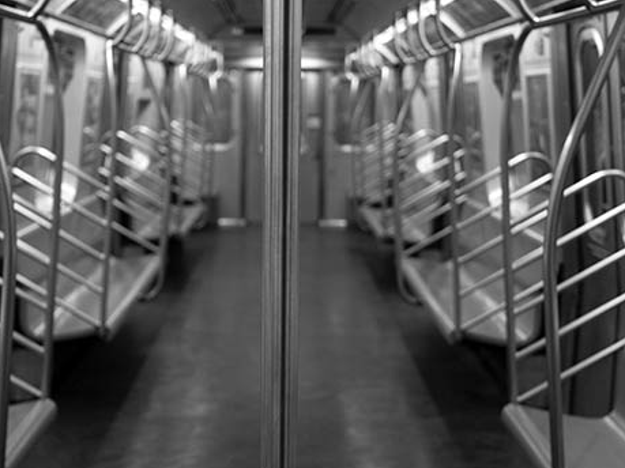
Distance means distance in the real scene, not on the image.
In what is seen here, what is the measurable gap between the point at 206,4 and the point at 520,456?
442 cm

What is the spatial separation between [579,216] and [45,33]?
8.76ft

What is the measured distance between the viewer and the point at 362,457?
4270mm

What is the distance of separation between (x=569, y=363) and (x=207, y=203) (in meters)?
8.45

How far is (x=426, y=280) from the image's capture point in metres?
6.51

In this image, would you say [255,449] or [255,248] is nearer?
[255,449]

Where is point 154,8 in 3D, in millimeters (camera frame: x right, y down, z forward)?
(-1138, -1623, 6182)

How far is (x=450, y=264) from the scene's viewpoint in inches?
283

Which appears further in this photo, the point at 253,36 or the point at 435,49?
the point at 253,36

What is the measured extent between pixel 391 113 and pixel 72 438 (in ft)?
24.9

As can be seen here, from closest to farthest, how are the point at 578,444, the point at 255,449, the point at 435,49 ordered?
the point at 578,444 < the point at 255,449 < the point at 435,49

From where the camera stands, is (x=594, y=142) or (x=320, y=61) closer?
(x=594, y=142)

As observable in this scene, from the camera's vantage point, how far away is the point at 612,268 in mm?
4091

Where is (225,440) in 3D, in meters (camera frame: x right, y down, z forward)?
(-0.45, 1.07, 4.47)

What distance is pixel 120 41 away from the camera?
4663mm

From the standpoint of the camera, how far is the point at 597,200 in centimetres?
419

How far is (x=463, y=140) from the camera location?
503cm

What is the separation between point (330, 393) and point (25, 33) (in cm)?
300

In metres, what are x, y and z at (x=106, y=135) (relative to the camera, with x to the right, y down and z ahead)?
(-1.68, -0.81, 7.02)

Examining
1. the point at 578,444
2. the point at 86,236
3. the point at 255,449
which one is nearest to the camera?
the point at 578,444

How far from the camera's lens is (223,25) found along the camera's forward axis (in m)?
8.96

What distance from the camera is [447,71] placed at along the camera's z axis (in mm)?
6168

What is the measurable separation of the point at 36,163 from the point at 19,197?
929 mm
